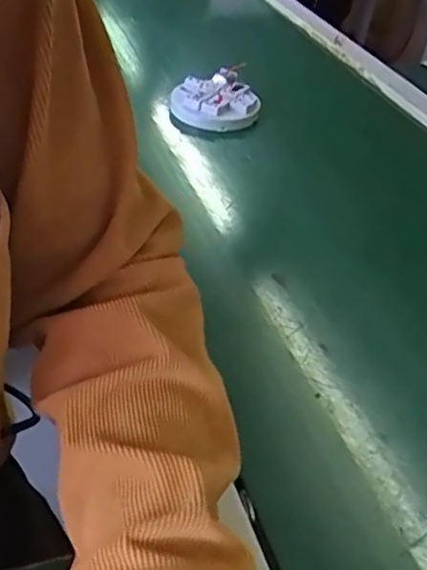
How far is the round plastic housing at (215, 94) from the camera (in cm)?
70.7
